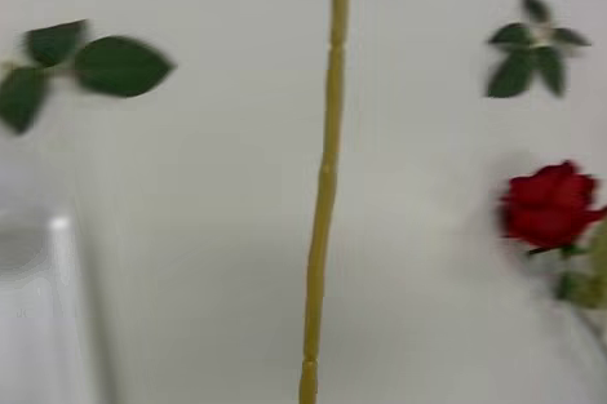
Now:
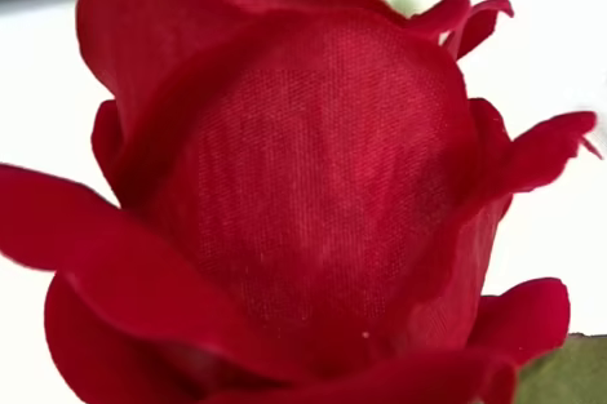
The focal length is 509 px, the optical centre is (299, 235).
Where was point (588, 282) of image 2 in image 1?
out of view
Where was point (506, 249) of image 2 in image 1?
out of view
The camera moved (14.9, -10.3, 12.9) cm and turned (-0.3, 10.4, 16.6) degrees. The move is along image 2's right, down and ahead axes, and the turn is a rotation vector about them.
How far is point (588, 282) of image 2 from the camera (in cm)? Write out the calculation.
Match in image 1: out of view, so can't triangulate
Estimated depth ~ 51.0 cm
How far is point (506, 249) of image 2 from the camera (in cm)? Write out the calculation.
Match in image 1: out of view, so can't triangulate
Estimated depth ~ 48.3 cm
